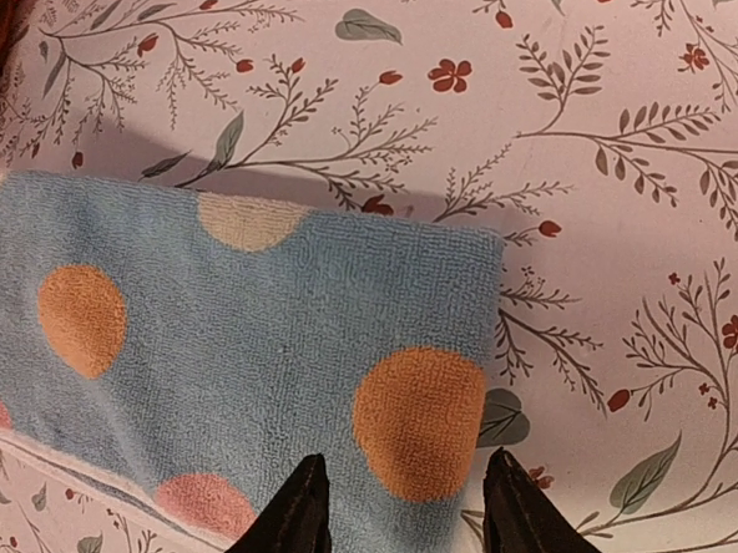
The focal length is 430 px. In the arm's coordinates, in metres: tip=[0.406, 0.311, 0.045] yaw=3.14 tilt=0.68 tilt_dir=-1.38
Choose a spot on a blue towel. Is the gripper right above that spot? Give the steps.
Blue towel: pixel (197, 341)
Spot straight below the gripper: (416, 454)
Error right in the picture ≈ -0.073 m
Error up in the picture ≈ 0.032 m
Picture right, in the arm's axes = (cos(yaw), sin(yaw)) = (cos(3.14), sin(3.14)) = (-1.000, 0.002)
Picture up, in the arm's axes = (-sin(yaw), cos(yaw)) = (-0.002, -1.000)
Move = error right × picture right + error up × picture up = -0.073 × (-1.000, 0.002) + 0.032 × (-0.002, -1.000) = (0.073, -0.032) m
Goal = tip + move = (0.406, 0.311) + (0.073, -0.032) = (0.479, 0.279) m
Distance to move = √(0.073² + (-0.032)²) = 0.080 m
Lined up (within 0.02 m)? 0.080 ≥ 0.02, so no
